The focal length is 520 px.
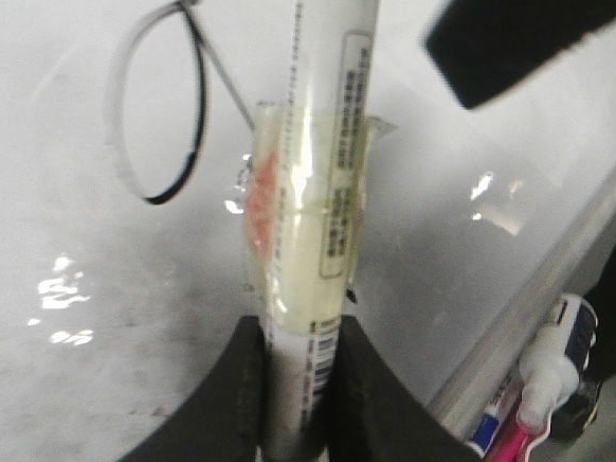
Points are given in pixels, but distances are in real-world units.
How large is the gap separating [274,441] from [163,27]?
0.126m

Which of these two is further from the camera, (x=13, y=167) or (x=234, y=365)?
(x=13, y=167)

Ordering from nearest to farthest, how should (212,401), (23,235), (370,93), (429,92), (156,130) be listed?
(212,401) < (23,235) < (156,130) < (370,93) < (429,92)

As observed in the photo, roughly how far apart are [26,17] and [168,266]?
78 millimetres

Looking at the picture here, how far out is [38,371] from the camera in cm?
13.0

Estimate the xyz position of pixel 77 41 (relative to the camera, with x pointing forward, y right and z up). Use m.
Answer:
(0.145, -0.065, 0.053)

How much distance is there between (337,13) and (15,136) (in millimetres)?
93

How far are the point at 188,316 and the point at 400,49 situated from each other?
0.517 feet

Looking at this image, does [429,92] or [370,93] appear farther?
[429,92]

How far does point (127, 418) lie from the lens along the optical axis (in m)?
0.143

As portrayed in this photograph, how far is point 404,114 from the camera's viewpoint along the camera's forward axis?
235mm

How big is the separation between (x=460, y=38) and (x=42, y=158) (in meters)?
0.109

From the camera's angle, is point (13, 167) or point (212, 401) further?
point (13, 167)

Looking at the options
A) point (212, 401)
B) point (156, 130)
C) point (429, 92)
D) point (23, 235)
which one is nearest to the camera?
point (212, 401)

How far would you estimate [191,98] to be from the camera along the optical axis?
166 millimetres

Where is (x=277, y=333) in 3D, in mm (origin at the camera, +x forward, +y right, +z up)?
(103, -6, -20)

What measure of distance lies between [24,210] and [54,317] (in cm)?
2.8

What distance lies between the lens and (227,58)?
17.6 centimetres

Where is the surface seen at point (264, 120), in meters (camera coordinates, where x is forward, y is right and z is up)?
(0.106, -0.009, 0.023)

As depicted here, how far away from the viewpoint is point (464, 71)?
5.04 inches

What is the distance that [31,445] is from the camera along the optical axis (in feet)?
0.420

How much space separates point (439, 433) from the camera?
0.074 meters

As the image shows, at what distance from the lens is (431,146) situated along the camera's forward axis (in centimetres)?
24.4
